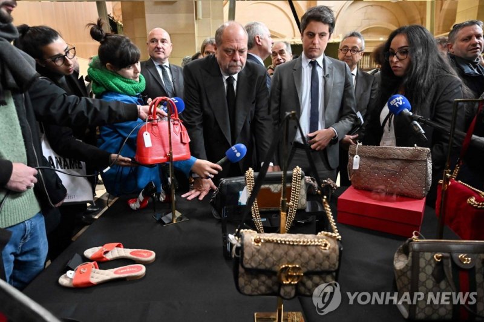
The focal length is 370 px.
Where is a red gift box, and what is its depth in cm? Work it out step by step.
Position in the image: (380, 211)
Edges: (337, 204), (423, 217)
Size in the image = √((423 - 337)² + (217 - 204)²) = 87 px
True size ≈ 32.2 cm
Distance = focal length × true size / size in the image = 370 × 32.2 / 87 = 136.9 cm
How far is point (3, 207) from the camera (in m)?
1.15
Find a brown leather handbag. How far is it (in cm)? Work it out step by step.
Position in the image: (285, 251)
Edges: (277, 295), (299, 126)
Size in the image = √((299 - 277)² + (295 - 126)²) = 170 px
True size ≈ 39.6 cm
Distance = focal length × true size / size in the image = 370 × 39.6 / 170 = 86.2 cm
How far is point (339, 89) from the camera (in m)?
1.96
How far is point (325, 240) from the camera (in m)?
0.86
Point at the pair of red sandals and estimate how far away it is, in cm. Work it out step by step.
Position in the image: (104, 275)
Edges: (58, 279), (154, 253)
Size in the image = √((154 - 58)² + (279 - 253)²) = 99 px
True size ≈ 30.4 cm
Distance = focal length × true size / size in the image = 370 × 30.4 / 99 = 113.6 cm
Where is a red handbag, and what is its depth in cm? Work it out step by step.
Position in the image: (162, 136)
Edges: (156, 163), (170, 98)
Size in the image = √((170 - 156)² + (163 - 98)²) = 66 px
True size ≈ 24.9 cm
Distance = focal length × true size / size in the image = 370 × 24.9 / 66 = 139.6 cm
